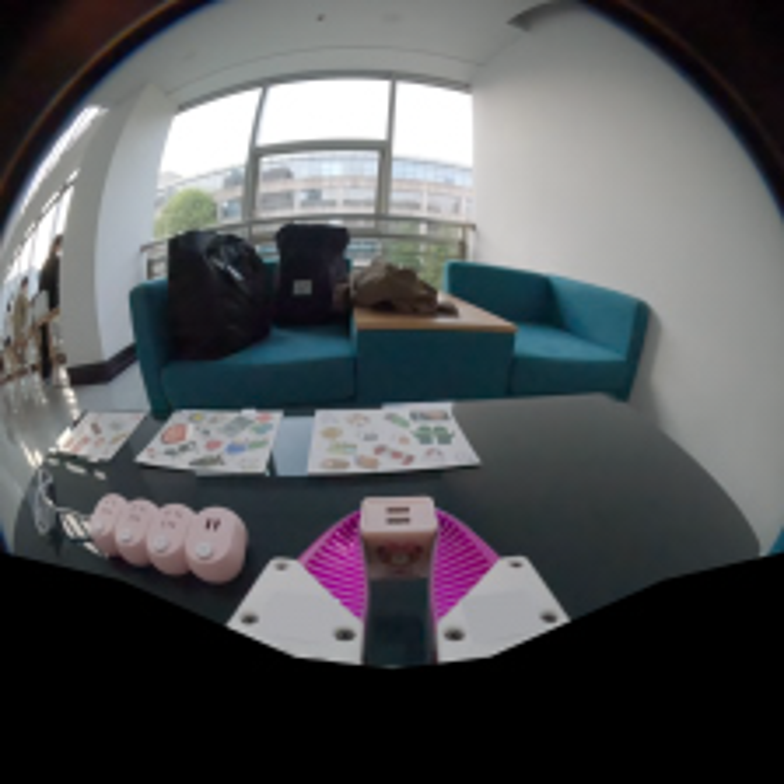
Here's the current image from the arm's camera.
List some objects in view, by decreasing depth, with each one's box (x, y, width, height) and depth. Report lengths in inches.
- teal sofa: [444, 259, 204, 140], 51.0 in
- black backpack: [273, 224, 77, 102], 42.6 in
- brown bag: [350, 259, 88, 56], 33.2 in
- wooden side table: [354, 294, 160, 112], 32.7 in
- teal sofa: [130, 280, 227, 136], 30.7 in
- black backpack: [168, 231, 105, 129], 28.5 in
- sticker sheet: [308, 402, 172, 74], 16.3 in
- sticker sheet: [136, 410, 148, 66], 14.8 in

